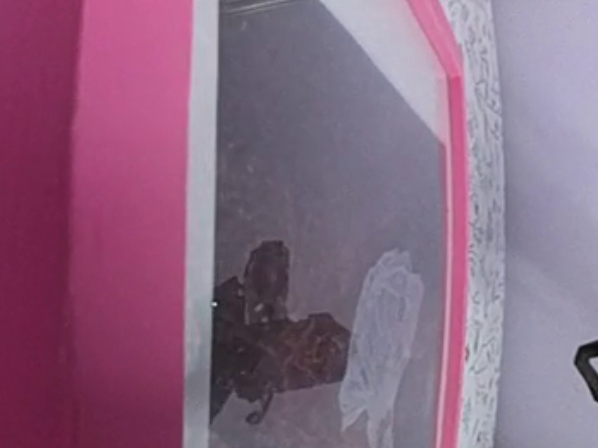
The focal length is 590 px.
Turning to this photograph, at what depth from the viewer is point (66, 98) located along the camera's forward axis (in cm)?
5.8

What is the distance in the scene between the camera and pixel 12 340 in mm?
58

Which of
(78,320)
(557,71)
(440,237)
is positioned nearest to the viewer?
(78,320)

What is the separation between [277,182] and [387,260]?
9.6 cm

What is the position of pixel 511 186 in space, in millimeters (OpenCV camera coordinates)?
(289, -53, 763)

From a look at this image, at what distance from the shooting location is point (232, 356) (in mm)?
120

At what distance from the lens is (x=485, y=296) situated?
1.852 ft

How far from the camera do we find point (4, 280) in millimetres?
58

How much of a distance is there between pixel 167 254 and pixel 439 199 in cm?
25.9

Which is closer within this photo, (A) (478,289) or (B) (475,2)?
(A) (478,289)

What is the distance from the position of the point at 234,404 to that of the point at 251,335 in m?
0.016

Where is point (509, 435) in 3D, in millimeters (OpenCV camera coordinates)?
(299, 286, 745)

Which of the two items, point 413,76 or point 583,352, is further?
point 583,352

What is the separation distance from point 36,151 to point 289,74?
0.315 feet

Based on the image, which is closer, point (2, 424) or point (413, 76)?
point (2, 424)

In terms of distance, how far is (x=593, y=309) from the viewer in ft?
2.326

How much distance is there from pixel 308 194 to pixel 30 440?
4.30 inches

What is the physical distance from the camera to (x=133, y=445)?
0.214 ft

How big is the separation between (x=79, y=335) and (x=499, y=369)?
0.722m

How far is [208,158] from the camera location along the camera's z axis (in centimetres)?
11.1

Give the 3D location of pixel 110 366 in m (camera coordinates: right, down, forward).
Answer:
(-0.021, 0.016, 0.062)

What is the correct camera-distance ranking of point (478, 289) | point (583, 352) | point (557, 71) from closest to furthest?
point (583, 352)
point (478, 289)
point (557, 71)

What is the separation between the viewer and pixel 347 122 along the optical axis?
18.5cm
